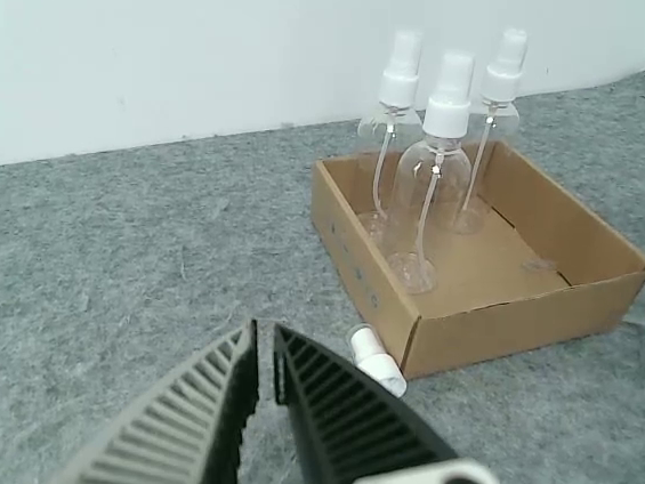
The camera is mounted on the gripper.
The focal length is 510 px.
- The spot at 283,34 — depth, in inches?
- 19.4 in
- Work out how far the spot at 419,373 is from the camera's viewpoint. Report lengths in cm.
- 29.5 cm
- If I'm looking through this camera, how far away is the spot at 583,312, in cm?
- 30.6 cm
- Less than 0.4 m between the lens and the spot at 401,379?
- yes
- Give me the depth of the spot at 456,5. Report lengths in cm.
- 54.2 cm
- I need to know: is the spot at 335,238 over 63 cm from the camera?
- no
